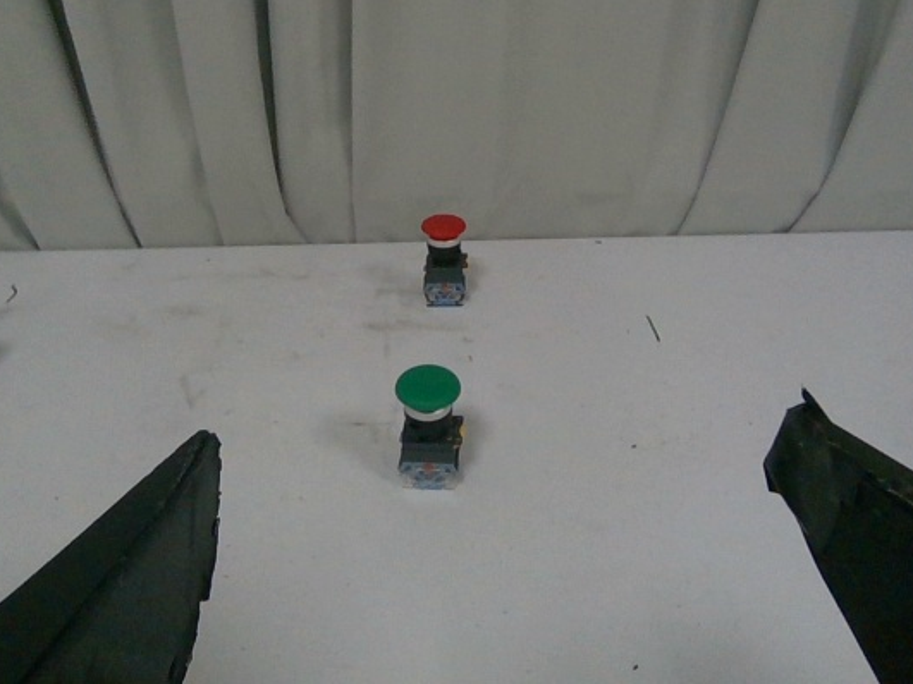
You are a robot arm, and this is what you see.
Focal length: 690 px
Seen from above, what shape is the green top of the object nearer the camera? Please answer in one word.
Round
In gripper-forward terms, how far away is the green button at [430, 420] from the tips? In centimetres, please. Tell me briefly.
Roughly 22.1 cm.
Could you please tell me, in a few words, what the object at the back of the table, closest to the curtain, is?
A red push button
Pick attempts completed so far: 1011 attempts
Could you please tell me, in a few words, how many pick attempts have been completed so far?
1011 attempts
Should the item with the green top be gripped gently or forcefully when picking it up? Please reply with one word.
Gently
